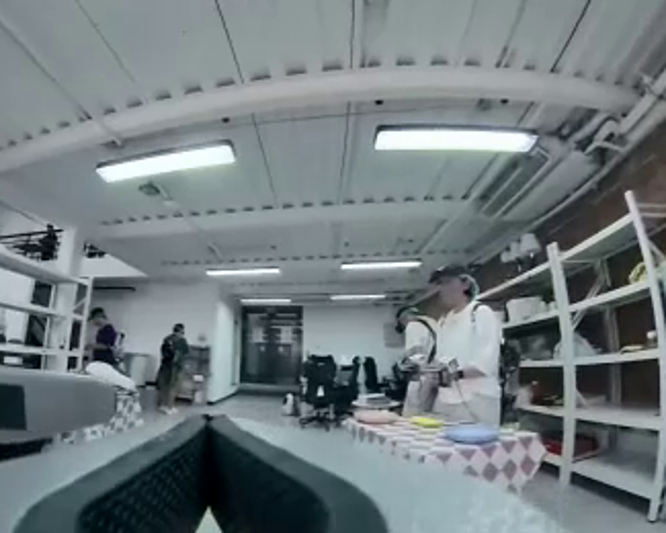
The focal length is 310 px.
(1) If I'm looking through this camera, how far away is the point at column 117, row 222? Answer in m.
Solution: 3.61 metres.
(2) If I'm looking through this camera, how far away is the point at column 54, row 195? Answer in m.
Solution: 2.66 metres.
(3) If I'm looking through this camera, how far away is the point at column 199, row 117? Answer in m.
Solution: 1.90 metres.
(4) If I'm looking through this camera, how far away is the point at column 306, row 343? Answer in m.
Solution: 6.41 metres.
(5) If I'm looking through this camera, how far away is the point at column 294, row 400? Answer in m.
Solution: 5.57 metres.
